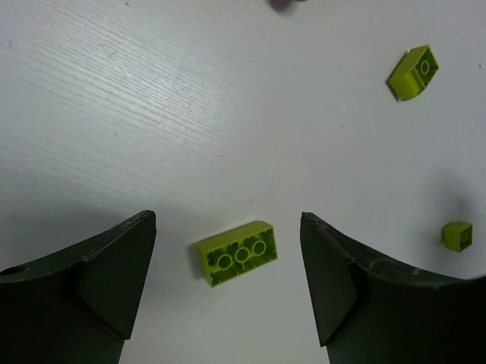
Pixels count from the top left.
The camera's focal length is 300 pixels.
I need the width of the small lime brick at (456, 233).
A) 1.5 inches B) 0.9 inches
A
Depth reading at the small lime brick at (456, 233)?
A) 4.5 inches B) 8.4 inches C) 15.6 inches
C
